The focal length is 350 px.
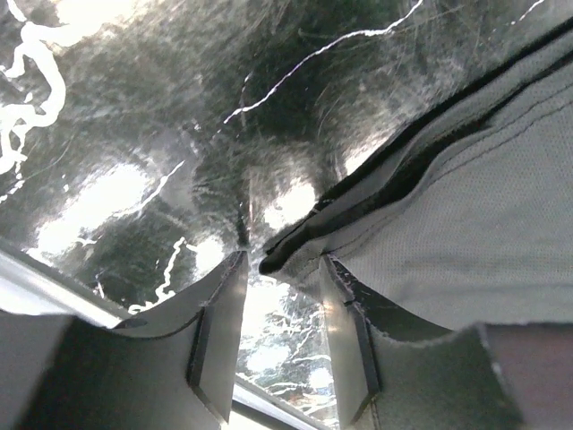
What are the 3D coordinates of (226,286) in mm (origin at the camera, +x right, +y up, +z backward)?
(-18, -20, -105)

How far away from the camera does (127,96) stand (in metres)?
0.107

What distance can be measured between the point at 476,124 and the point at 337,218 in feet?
0.193

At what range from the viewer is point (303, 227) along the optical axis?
0.475ft

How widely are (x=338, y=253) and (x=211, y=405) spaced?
3.36 inches

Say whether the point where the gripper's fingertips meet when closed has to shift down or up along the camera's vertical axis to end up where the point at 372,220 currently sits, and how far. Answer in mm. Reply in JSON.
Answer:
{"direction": "up", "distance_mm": 18}

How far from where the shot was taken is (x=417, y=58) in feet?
0.331

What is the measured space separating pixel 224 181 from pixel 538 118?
0.108 m

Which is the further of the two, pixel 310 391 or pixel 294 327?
pixel 310 391

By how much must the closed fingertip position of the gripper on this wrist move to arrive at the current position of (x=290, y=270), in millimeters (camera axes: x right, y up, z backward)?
(3, -4, -11)

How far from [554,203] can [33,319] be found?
0.165 m

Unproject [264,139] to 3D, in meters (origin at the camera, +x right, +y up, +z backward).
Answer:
(-0.008, 0.027, -0.118)

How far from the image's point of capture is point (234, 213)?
14.0 cm

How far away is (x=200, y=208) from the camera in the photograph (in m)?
0.138

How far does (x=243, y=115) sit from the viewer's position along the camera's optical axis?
112 mm

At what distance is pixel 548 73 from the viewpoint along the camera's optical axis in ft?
0.338

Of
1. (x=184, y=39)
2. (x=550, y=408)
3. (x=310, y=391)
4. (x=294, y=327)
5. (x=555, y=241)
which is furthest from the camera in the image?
(x=310, y=391)

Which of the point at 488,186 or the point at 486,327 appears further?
the point at 488,186

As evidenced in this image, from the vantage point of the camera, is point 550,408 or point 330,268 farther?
point 330,268

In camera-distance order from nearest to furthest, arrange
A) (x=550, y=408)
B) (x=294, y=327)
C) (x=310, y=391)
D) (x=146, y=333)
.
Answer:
(x=550, y=408)
(x=146, y=333)
(x=294, y=327)
(x=310, y=391)

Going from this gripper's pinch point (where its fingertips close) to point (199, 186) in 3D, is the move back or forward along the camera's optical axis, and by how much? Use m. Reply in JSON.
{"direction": "back", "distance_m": 0.018}

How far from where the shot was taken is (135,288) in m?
0.172

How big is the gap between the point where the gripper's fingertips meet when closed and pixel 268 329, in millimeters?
66

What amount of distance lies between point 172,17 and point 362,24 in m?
0.051

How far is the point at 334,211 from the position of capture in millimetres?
139

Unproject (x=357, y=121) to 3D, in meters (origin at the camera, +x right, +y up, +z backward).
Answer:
(0.023, 0.032, -0.114)
